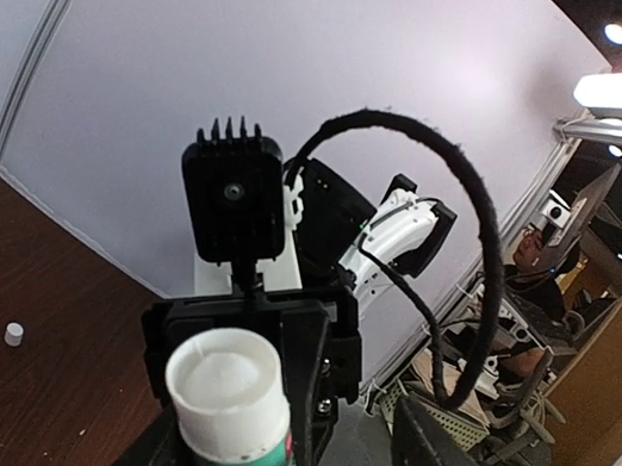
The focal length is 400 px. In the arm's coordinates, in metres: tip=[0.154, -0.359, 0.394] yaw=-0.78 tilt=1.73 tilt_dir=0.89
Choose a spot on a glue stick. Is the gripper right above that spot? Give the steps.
Glue stick: at (223, 373)
Going straight down, the gripper lands: below the picture
Gap right in the picture ≈ -0.027 m
Gap up in the picture ≈ -0.020 m (as if seen from straight overhead; perspective puts the point's pixel above the landing spot)
Picture right, in the arm's axes = (cos(yaw), sin(yaw)) = (cos(-0.78), sin(-0.78)) = (0.711, -0.703)
Picture up, in the arm's axes = (-sin(yaw), cos(yaw)) = (0.703, 0.711)
Move = gap right × picture right + gap up × picture up = -0.027 × (0.711, -0.703) + (-0.020) × (0.703, 0.711) = (-0.033, 0.005) m
Target = tip + move = (0.154, -0.359) + (-0.033, 0.005) = (0.121, -0.354) m
Distance to move = √((-0.033)² + 0.005²) = 0.033 m
Lined up (within 0.02 m)? 0.033 ≥ 0.02, so no
